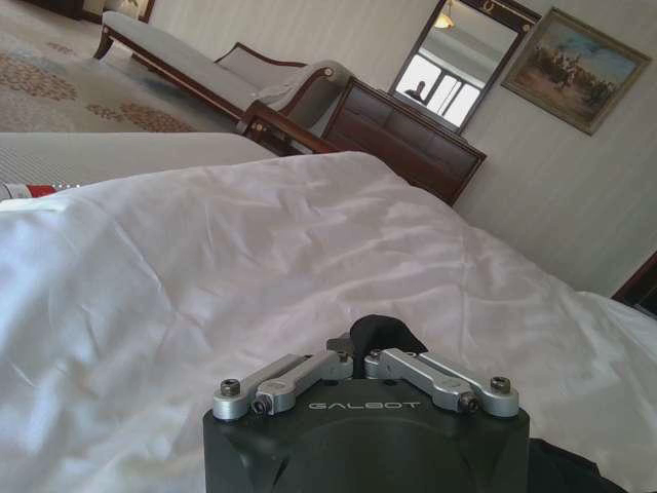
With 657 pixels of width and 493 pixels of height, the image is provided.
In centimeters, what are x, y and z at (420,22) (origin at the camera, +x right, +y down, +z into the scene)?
(70.0, -178.1, 311.7)

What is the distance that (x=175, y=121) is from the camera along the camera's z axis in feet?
9.072

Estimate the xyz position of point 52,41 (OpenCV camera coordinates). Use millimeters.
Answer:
(-1998, -1517, 2899)

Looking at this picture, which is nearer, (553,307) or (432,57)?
(553,307)

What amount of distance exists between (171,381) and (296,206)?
1.324ft

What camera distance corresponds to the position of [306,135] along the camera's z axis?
65.05 inches

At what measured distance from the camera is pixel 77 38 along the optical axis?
3.284 meters

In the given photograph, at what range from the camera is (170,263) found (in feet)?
1.182

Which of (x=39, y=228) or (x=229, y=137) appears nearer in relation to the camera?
(x=39, y=228)

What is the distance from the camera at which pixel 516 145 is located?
317.0 centimetres

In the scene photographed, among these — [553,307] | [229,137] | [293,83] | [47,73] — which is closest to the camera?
[553,307]

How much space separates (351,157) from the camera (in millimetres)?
1340

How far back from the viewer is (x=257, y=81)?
3.404 metres

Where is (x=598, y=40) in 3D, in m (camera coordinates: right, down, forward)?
(1.911, -1.503, 2.856)

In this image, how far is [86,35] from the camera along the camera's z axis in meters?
3.513

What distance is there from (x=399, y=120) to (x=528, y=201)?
1.267 meters

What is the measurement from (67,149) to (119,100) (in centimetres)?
205.5

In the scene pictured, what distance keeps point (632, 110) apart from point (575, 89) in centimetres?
42.5

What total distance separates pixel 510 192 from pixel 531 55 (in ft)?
3.331

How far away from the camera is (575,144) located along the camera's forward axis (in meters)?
3.065

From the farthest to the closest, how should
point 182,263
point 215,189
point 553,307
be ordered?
point 553,307 > point 215,189 > point 182,263

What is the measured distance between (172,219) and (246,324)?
12.5 cm

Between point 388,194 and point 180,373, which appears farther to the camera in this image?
point 388,194
